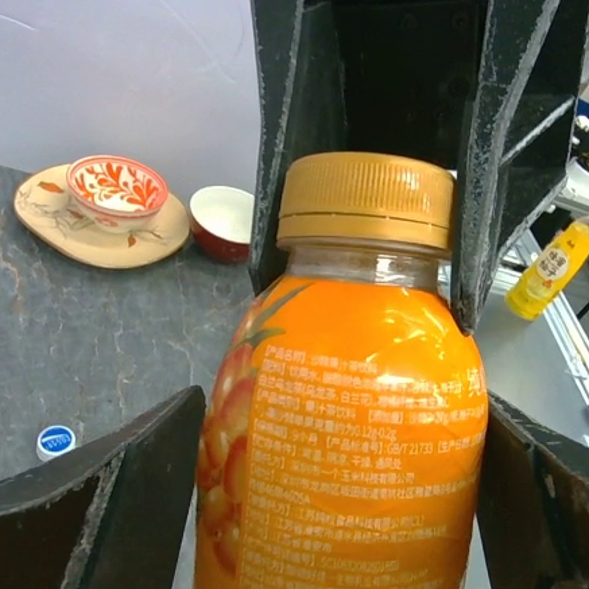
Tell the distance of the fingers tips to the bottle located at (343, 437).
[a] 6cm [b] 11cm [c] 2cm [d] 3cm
a
